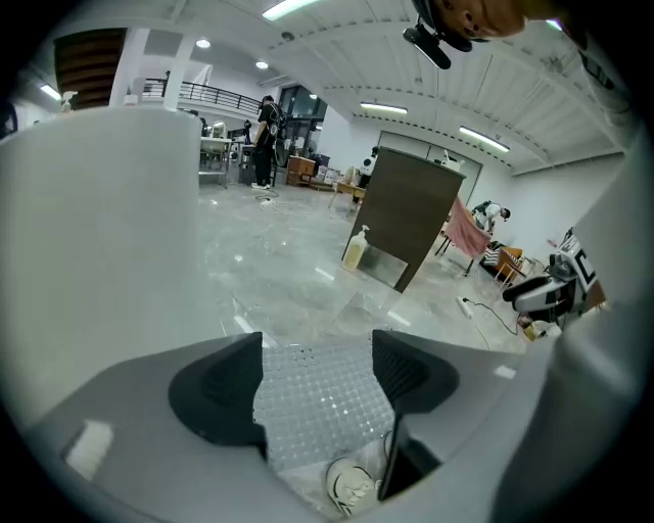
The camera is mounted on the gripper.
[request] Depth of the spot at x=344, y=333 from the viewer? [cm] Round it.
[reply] 58
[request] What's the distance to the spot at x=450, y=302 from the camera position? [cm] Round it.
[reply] 96
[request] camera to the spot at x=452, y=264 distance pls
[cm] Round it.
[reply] 180
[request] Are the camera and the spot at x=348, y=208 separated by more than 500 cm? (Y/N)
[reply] N.
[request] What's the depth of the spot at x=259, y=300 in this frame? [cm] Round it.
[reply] 62
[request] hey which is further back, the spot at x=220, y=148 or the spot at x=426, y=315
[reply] spot at x=220, y=148
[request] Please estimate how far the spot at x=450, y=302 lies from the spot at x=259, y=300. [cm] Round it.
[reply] 130
